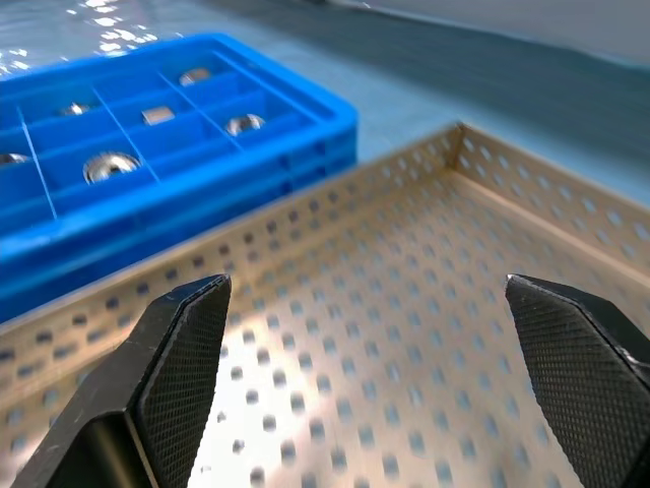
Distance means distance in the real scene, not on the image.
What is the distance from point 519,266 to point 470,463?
0.383 feet

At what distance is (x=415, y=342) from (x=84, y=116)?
292 mm

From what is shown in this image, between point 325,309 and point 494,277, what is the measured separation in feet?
0.320

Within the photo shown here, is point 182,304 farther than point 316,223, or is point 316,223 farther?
point 316,223

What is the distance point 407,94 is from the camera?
0.395 meters

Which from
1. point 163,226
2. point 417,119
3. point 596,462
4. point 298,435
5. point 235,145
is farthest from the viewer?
point 417,119

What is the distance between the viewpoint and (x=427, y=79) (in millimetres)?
417

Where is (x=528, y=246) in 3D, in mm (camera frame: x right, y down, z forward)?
(127, 1, 240)

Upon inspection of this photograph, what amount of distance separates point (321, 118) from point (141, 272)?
0.508 feet

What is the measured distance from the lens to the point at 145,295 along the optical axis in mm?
192

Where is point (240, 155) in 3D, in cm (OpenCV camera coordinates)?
(-4.4, -4.9, 22.0)

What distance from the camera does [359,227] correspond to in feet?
0.831

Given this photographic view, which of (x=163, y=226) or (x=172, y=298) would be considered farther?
(x=163, y=226)

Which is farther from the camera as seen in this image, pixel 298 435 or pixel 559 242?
pixel 559 242

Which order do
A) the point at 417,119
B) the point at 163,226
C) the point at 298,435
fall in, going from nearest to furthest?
the point at 298,435 → the point at 163,226 → the point at 417,119

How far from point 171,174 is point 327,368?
160mm

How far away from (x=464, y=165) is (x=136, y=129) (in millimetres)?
237

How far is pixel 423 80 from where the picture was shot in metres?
0.415

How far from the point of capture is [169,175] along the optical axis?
0.256 m

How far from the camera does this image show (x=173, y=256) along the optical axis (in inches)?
7.54

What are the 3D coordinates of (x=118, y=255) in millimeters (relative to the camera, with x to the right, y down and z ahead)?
(-100, 6, 196)

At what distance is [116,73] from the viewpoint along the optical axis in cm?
34.6

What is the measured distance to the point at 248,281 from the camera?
0.734 feet
